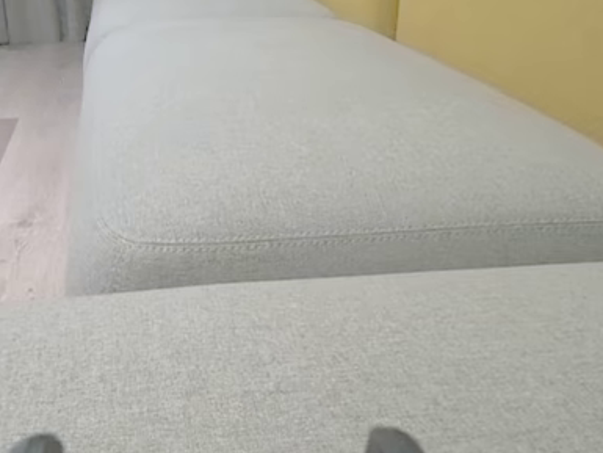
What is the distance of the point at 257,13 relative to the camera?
171.4 centimetres

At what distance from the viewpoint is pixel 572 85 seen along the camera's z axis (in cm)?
102.8

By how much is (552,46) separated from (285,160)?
0.51 metres

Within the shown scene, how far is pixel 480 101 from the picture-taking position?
96.9 centimetres

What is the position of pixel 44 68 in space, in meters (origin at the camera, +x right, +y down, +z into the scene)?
(-1.024, -0.626, 3.134)

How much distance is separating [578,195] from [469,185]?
3.91 inches

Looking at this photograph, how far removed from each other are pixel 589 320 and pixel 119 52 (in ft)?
3.44

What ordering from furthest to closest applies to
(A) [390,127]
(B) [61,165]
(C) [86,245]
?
1. (B) [61,165]
2. (A) [390,127]
3. (C) [86,245]

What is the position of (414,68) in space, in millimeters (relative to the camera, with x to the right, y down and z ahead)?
(151, -211, 1148)

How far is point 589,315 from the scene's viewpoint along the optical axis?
1.377ft

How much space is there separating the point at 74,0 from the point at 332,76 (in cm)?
291.5

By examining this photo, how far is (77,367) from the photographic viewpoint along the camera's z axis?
14.08 inches

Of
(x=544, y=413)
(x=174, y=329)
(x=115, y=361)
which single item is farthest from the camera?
(x=174, y=329)

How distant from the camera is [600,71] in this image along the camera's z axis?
3.192 feet

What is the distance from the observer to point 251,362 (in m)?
0.36

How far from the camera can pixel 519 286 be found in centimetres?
46.6

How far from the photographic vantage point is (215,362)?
1.194 feet

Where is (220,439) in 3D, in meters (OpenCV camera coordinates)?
(-0.033, 0.086, 0.302)

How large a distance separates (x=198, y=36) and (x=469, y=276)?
0.95 meters

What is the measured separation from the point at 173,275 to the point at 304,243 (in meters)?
0.11

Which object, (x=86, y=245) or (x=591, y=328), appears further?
(x=86, y=245)

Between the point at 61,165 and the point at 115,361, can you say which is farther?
the point at 61,165

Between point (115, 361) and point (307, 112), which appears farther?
point (307, 112)
